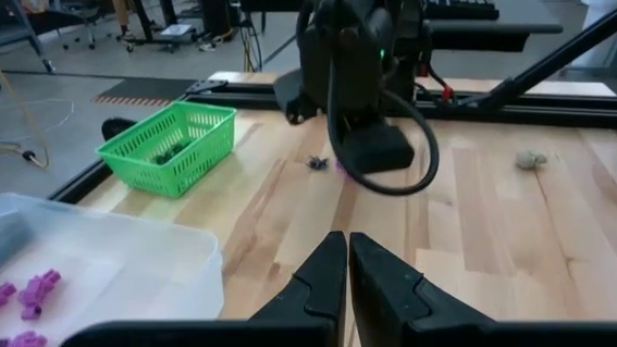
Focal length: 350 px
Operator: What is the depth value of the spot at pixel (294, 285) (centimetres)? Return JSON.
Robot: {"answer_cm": 7.0}
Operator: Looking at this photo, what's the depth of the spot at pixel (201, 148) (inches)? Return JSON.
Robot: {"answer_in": 17.4}
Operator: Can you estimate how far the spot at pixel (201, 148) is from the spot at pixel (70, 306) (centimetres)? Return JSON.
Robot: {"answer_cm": 21.5}
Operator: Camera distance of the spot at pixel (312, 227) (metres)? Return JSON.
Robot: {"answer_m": 0.368}
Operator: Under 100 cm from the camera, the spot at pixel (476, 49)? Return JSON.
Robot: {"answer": true}
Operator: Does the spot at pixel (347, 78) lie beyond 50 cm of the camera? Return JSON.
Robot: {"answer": false}
